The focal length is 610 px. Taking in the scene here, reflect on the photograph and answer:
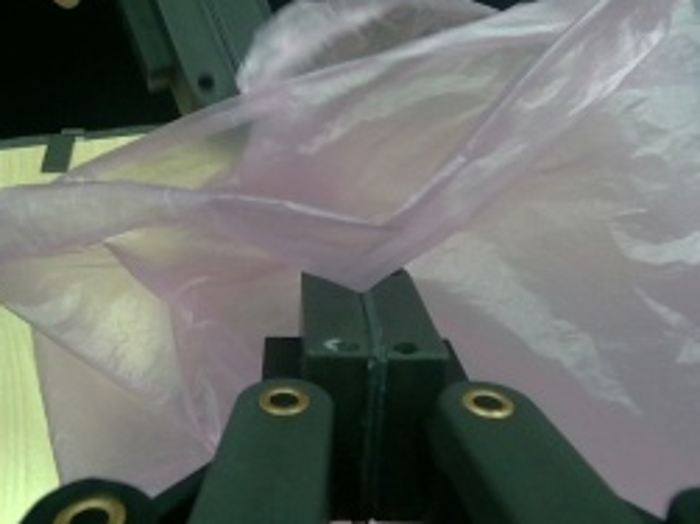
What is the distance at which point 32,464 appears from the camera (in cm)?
31.8

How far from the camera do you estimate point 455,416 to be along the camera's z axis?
0.073 m

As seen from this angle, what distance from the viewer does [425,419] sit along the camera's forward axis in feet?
0.264

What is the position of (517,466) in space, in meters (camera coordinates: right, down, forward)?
(0.017, 0.021, 0.064)

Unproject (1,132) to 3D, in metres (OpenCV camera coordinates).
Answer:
(-0.717, -0.267, 1.176)

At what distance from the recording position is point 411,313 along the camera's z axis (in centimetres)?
9.6

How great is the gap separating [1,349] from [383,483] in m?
0.354

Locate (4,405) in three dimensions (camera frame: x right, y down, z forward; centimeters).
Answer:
(-20.3, 8.5, 33.7)

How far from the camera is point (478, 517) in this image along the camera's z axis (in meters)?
0.063

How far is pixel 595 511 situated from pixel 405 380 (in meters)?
0.029

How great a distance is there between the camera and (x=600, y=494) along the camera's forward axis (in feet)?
0.197

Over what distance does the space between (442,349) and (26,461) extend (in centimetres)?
31.8

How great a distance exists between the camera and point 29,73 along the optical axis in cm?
109.6

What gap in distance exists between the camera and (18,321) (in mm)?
373

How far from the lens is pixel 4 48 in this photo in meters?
1.053
